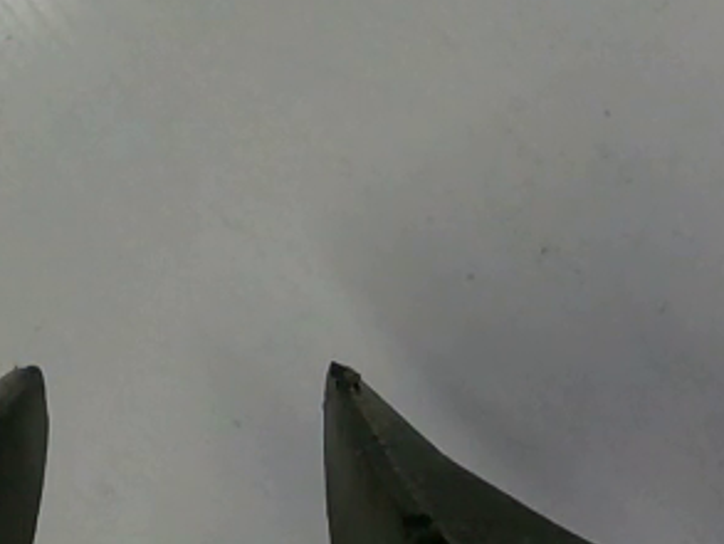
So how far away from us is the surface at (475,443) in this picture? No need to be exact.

approx. 249 millimeters

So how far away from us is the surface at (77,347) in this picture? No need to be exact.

approx. 244 millimeters

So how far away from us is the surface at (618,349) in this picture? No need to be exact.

approx. 240 millimeters

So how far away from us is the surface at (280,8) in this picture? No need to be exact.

approx. 215 millimeters

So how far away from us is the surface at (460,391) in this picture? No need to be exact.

approx. 245 millimeters

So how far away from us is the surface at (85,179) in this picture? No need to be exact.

approx. 229 millimeters

